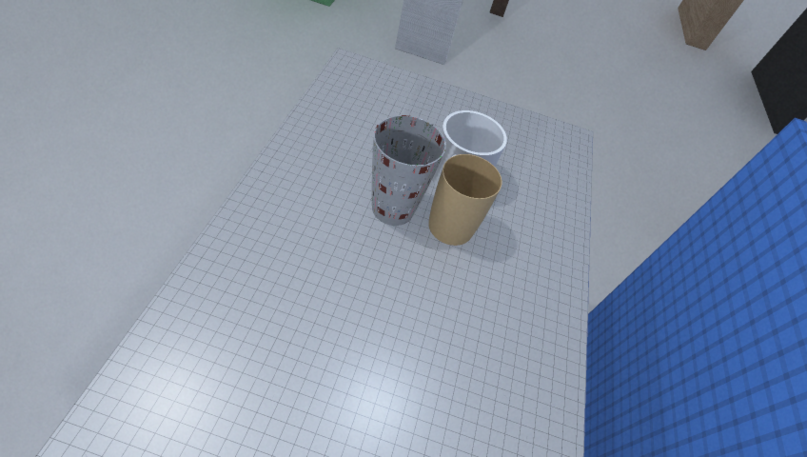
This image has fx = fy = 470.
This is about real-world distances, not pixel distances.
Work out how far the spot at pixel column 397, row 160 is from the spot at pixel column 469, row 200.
14.0 cm

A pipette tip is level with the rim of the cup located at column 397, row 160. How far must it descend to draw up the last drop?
13.6 cm

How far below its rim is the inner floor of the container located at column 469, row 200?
10.9 cm

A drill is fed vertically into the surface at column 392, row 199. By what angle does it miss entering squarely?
83°

